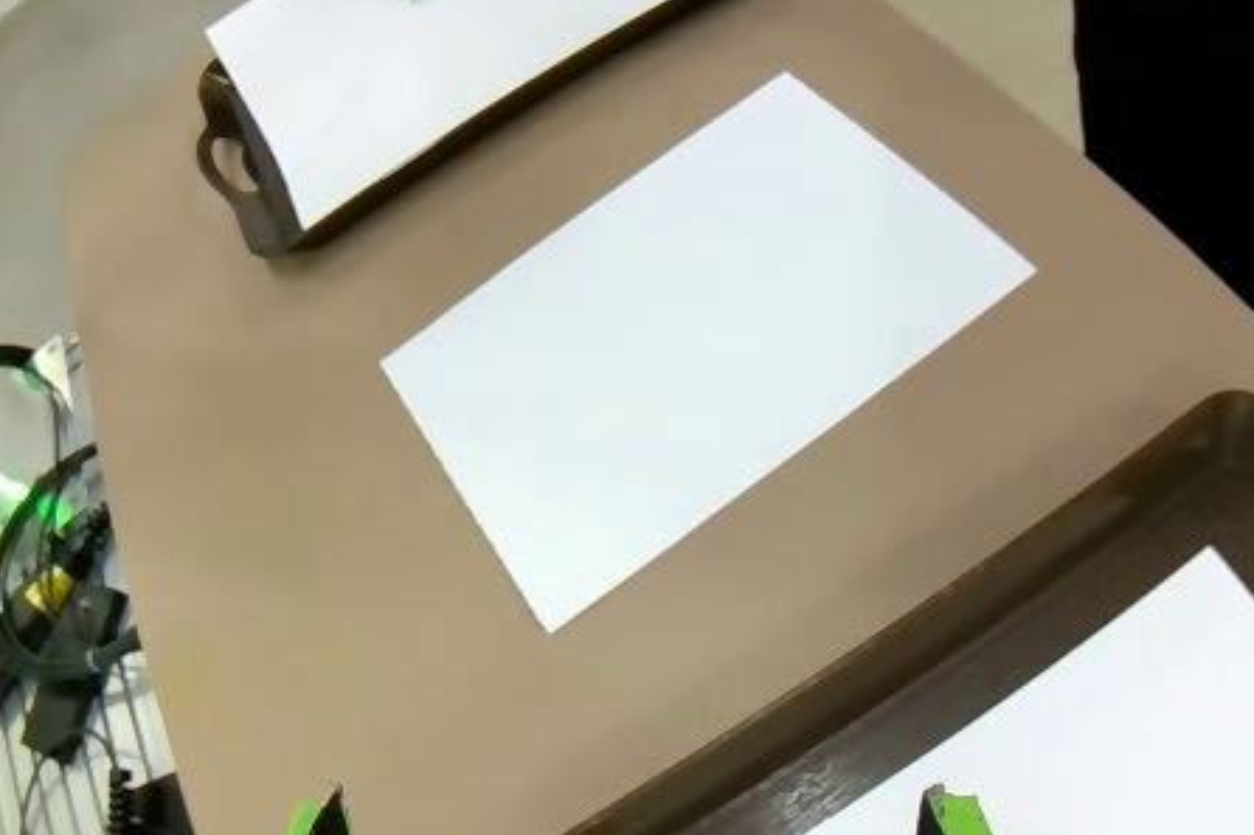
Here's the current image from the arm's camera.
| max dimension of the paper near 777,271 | 300 mm |
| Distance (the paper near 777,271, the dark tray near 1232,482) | 253 mm |
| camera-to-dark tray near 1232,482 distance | 396 mm |
